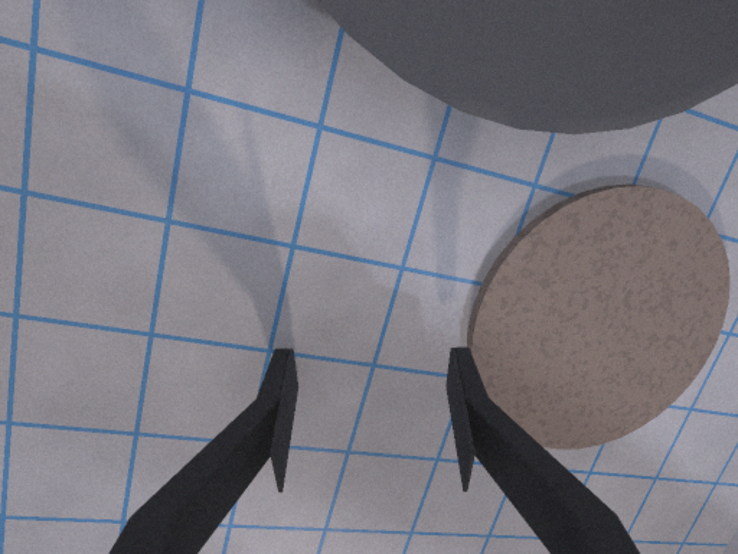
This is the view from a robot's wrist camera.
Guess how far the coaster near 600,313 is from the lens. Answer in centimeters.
14.9 centimeters
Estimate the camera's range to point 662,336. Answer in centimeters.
15.8 centimeters
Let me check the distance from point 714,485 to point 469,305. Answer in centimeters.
14.2 centimeters
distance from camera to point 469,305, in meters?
0.143 meters
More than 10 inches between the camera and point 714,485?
no
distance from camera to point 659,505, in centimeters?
19.1 centimeters
